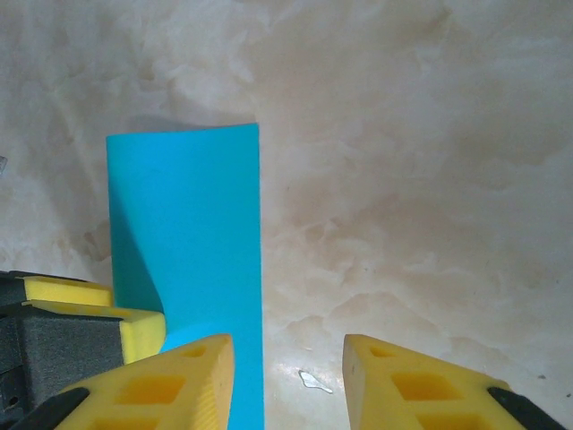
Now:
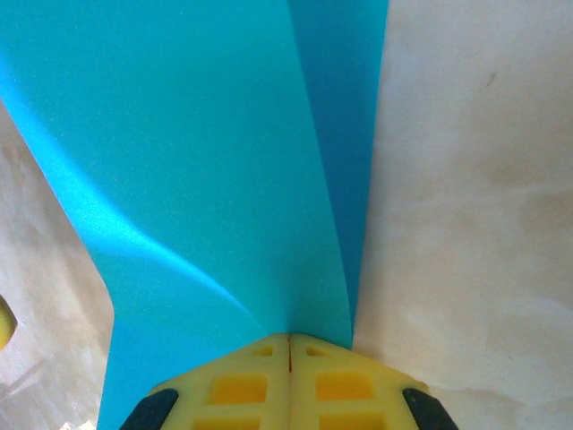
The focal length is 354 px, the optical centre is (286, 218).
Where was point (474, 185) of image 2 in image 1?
[290, 227]
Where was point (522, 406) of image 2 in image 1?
[323, 318]
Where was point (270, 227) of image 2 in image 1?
[218, 259]
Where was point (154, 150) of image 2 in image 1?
[160, 229]
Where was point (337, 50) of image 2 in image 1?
[237, 181]
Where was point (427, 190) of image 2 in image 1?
[276, 232]
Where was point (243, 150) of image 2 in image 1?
[204, 224]
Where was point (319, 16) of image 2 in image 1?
[230, 170]
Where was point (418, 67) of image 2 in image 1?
[266, 186]
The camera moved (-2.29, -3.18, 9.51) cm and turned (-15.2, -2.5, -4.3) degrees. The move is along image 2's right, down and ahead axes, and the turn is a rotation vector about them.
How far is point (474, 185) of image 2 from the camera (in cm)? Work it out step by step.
Match in image 1: (290, 227)
Lens distortion: small
Corrected for the turn = (290, 227) rotated by (15.2, 2.5, 4.3) degrees = (309, 132)
Disparity in x = 309 − 474 = -165 px
Pixels from centre = 309 − 286 = 23 px
Depth = (focal length × move right − pixels from centre × move ahead) ÷ disparity = (354 × (-2.29) − 23 × 9.51) ÷ (-165) = (-810.66 − 218.73) ÷ (-165) = -1029.39 ÷ (-165) = 6.2 cm
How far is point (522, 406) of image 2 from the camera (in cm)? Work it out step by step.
Match in image 1: (323, 318)
Lens distortion: small
Corrected for the turn = (323, 318) rotated by (15.2, 2.5, 4.3) degrees = (333, 225)
Disparity in x = 333 − 522 = -189 px
Pixels from centre = 333 − 286 = 47 px
Depth = (focal length × move right − pixels from centre × move ahead) ÷ disparity = (354 × (-2.29) − 47 × 9.51) ÷ (-189) = (-810.66 − 446.97) ÷ (-189) = -1257.63 ÷ (-189) = 6.7 cm
